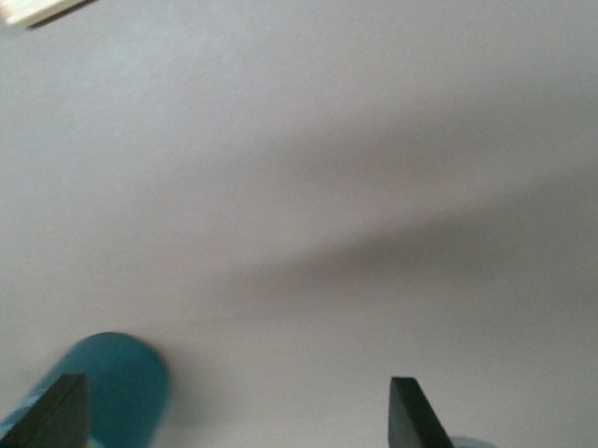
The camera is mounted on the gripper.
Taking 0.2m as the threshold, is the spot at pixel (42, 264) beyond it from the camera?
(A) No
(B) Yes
(B)
